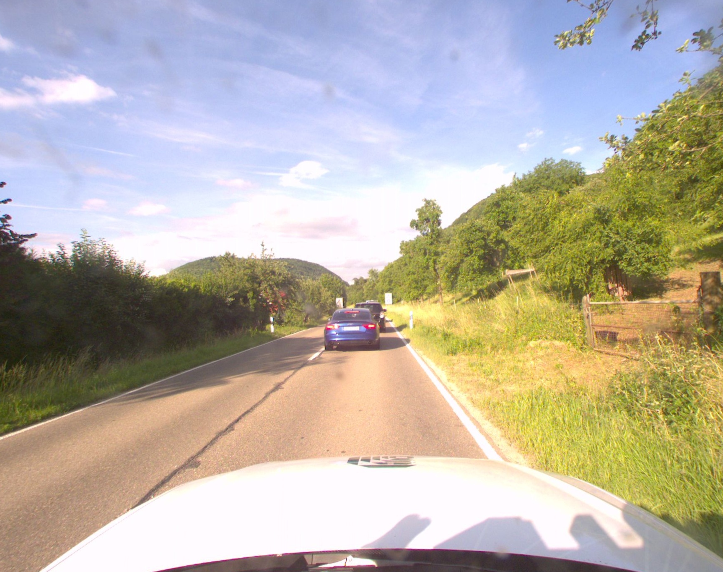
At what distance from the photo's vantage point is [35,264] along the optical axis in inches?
480

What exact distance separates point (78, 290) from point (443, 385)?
11.9m

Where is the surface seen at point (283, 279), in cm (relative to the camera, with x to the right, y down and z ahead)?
(-625, -49, 3309)

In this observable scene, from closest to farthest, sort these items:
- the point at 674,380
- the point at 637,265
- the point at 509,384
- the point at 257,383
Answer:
the point at 674,380 → the point at 509,384 → the point at 257,383 → the point at 637,265

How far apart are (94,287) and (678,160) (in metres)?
15.1

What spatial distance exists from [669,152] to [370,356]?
9.53 m

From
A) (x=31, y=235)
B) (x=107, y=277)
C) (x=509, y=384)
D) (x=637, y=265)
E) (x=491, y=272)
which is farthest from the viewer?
(x=491, y=272)

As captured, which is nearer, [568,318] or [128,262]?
[568,318]

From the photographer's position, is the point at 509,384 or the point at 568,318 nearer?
the point at 509,384

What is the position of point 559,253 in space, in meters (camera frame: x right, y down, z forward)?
(8.13, -1.30, 16.46)

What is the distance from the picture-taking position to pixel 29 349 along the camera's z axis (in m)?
11.6

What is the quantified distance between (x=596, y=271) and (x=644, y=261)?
76.0 inches

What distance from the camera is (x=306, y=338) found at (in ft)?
61.7

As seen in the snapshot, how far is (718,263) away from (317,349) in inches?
714

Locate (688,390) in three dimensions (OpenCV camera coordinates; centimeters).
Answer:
(346, 109, 413)

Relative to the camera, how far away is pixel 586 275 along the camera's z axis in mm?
15572

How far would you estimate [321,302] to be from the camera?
5530cm

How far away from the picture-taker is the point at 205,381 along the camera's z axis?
861cm

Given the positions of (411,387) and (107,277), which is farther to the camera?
(107,277)

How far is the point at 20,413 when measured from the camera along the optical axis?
6.08 m

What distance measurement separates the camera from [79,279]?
13.5 m

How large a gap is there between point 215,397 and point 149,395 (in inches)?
58.7

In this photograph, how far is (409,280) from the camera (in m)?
48.4
